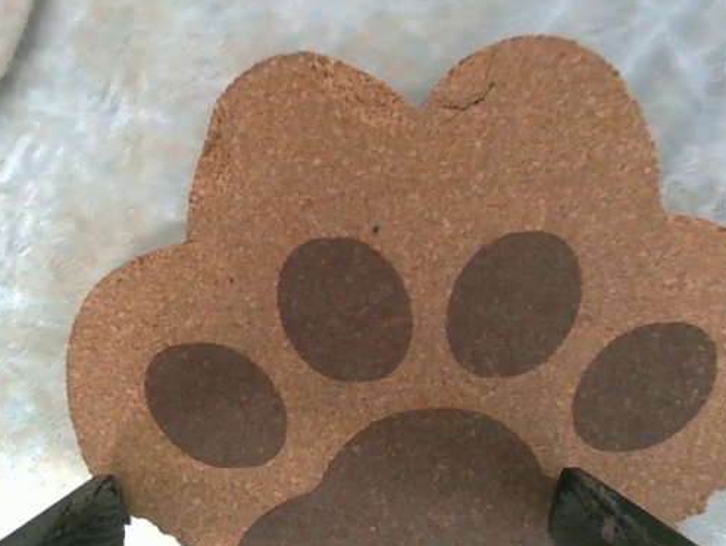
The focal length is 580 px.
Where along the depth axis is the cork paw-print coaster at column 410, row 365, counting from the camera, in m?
Looks like 0.093 m.
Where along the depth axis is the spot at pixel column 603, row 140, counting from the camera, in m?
Looks like 0.090 m.
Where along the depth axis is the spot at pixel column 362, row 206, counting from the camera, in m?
Looks like 0.089 m.
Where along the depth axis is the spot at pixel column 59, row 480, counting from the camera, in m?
Looks like 0.099 m.
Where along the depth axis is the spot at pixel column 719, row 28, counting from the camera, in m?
Looks like 0.095 m.
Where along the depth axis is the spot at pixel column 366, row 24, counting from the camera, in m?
Looks like 0.092 m.
